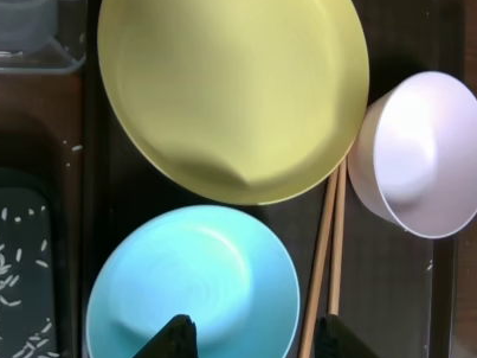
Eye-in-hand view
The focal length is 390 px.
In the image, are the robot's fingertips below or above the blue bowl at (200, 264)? Below.
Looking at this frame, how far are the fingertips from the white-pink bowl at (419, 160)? 0.277 m.
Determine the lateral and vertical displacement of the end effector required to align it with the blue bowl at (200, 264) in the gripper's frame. 0.034 m left, 0.077 m down.
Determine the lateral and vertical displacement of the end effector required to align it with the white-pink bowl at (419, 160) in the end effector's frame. 0.141 m right, 0.042 m down.
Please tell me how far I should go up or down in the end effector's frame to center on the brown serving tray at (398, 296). 0.147 m down.
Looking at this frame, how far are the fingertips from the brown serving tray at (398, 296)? 0.268 m.
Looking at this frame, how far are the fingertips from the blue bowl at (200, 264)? 0.160 m.
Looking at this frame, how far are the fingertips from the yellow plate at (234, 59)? 0.208 m.
